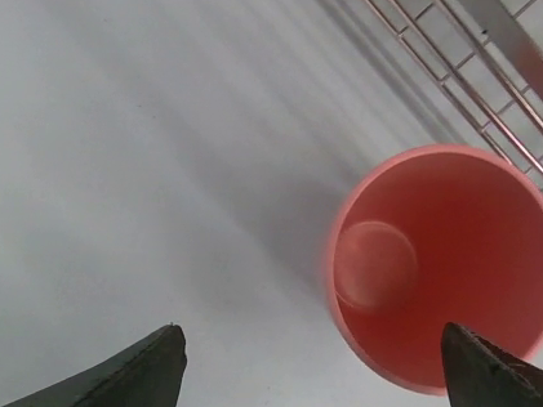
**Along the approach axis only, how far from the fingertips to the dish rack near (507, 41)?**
about 76 mm

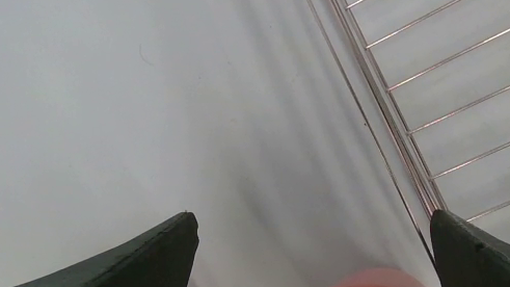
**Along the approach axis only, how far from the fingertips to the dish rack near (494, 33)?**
about 145 mm

